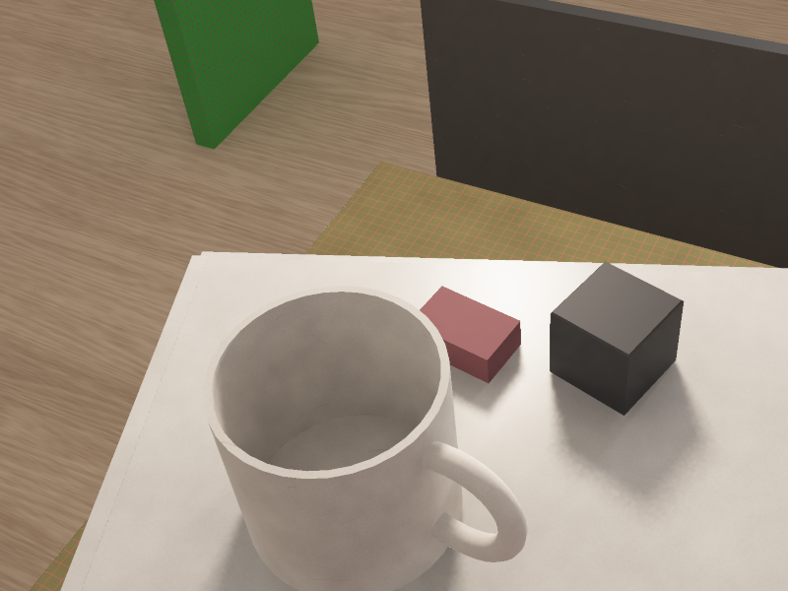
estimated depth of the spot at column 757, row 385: 45 centimetres
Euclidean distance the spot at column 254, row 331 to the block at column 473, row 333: 11 centimetres
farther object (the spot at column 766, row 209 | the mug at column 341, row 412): the spot at column 766, row 209
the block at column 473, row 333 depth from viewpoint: 46 centimetres
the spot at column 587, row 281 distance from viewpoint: 45 centimetres
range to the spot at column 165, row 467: 45 centimetres
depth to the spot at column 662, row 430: 44 centimetres
